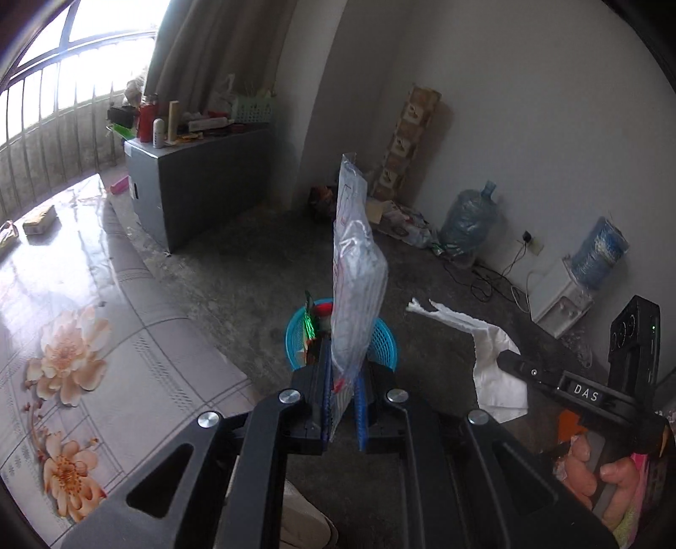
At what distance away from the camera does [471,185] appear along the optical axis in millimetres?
1247

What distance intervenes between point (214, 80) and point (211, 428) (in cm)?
128.7

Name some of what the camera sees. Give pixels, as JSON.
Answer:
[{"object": "plastic bag", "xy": [357, 270]}]

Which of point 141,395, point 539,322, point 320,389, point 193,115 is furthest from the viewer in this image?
point 539,322

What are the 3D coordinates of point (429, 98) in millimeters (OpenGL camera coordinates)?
(440, 890, -948)

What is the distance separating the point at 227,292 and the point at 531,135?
162.5cm

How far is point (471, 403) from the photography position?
733 mm

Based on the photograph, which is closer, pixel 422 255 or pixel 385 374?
pixel 385 374

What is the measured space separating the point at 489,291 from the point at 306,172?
1133mm

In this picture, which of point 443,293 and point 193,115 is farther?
point 443,293

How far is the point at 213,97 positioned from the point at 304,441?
1218mm

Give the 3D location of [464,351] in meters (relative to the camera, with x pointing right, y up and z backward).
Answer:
(0.488, -0.258, -0.889)

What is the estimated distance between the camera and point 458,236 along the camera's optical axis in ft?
3.990

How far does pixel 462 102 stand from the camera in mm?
1016

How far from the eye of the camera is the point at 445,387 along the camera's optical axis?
0.759 metres

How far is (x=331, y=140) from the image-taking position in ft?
3.846

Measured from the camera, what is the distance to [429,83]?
103.6cm

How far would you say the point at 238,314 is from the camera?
753mm
